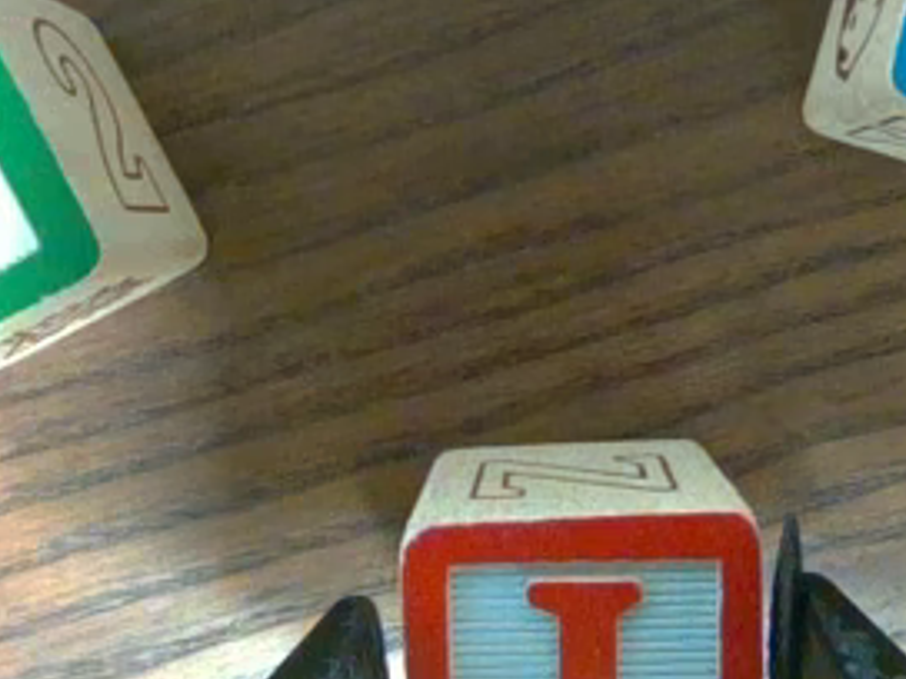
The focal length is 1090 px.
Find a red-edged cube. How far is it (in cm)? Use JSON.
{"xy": [581, 560], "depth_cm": 8.9}
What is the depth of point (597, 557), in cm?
8.9
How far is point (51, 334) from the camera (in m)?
0.111
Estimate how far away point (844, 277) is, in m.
0.119
